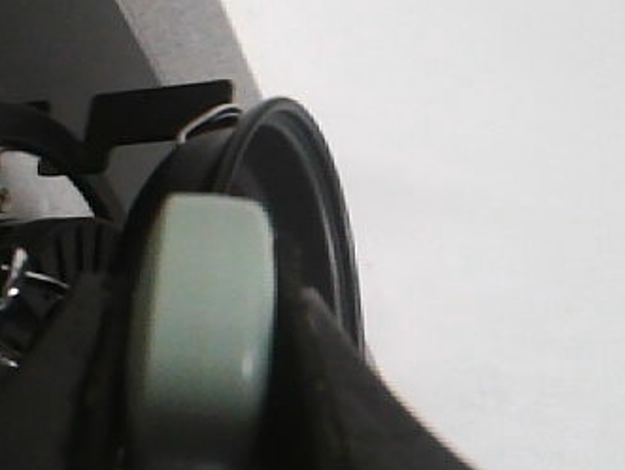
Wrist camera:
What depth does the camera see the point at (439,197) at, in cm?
Around 60.6 cm
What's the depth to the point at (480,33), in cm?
Around 48.3 cm
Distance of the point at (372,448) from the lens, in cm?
Around 8.4 cm
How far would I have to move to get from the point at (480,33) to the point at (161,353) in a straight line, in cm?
Around 41.1 cm
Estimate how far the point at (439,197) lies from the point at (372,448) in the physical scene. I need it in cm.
Around 52.9 cm
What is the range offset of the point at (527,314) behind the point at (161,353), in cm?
Around 61.2 cm
